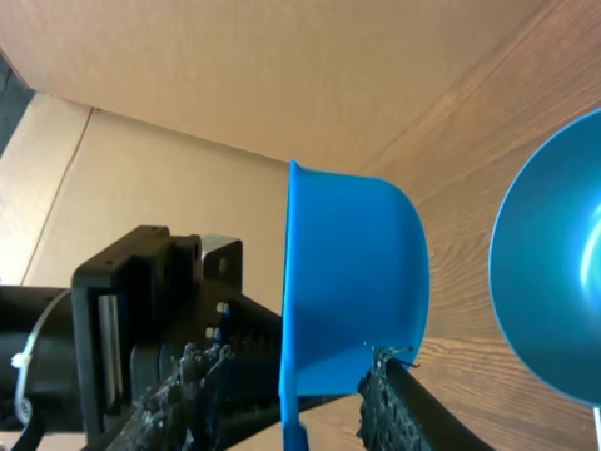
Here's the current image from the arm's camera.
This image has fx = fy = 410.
fingers to the blue bowl located at (596, 244) forward along the tool axis:
18.5 centimeters.
the blue bowl located at (596, 244) left or right of hand:
Right.
